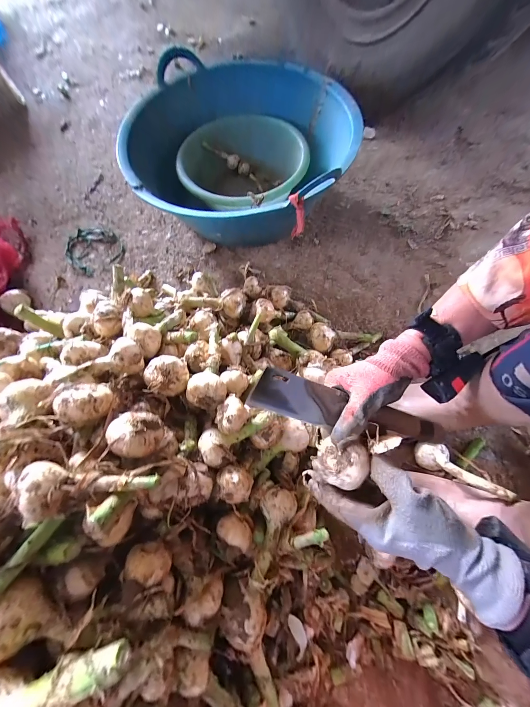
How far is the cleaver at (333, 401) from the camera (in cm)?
29.5
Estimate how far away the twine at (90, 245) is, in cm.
64.2
